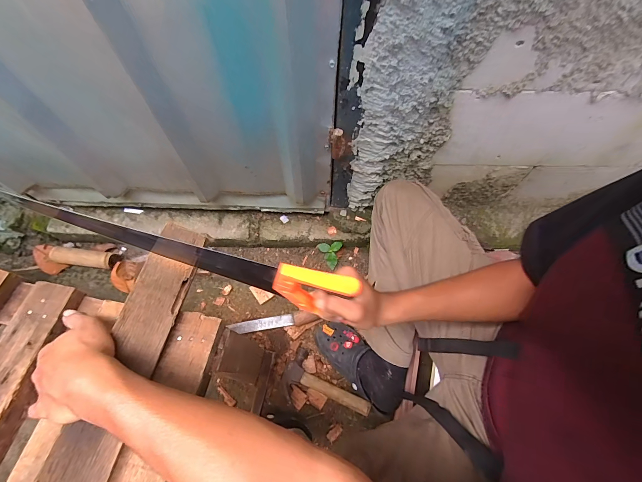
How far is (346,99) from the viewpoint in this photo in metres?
0.527

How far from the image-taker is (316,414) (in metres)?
0.703

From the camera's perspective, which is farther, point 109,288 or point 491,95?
point 109,288

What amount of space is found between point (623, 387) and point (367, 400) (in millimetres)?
520

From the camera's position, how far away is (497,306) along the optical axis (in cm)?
39.7

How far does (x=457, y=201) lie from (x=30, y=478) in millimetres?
932

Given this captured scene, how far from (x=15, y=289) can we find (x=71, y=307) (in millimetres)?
105

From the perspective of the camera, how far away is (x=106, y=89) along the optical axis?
49.2 cm

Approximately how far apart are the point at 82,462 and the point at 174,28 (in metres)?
0.531

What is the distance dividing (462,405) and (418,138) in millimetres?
488

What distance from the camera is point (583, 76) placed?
0.488m

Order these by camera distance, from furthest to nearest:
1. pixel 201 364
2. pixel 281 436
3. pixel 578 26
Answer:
pixel 578 26, pixel 201 364, pixel 281 436

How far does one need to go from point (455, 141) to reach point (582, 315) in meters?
0.456

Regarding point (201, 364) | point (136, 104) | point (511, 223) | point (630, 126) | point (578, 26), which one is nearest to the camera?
point (201, 364)

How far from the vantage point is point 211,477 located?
0.688ft

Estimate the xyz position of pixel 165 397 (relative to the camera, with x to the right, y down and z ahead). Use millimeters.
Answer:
(-136, 138, 255)

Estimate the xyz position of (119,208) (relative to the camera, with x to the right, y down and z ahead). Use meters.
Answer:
(-0.610, -0.098, 0.880)

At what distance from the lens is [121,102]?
1.686 ft

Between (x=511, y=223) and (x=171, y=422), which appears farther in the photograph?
(x=511, y=223)

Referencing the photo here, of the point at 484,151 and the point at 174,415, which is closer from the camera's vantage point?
the point at 174,415

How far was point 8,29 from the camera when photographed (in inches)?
16.30

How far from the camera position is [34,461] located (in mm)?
312

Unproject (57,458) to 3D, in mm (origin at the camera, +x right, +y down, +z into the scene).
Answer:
(-256, 212, 283)
